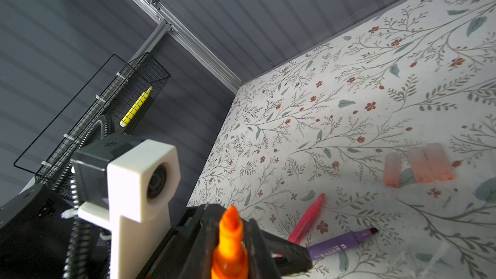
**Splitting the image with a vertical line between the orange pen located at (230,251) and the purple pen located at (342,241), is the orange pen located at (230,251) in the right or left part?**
left

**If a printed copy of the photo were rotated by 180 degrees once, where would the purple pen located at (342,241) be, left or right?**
left

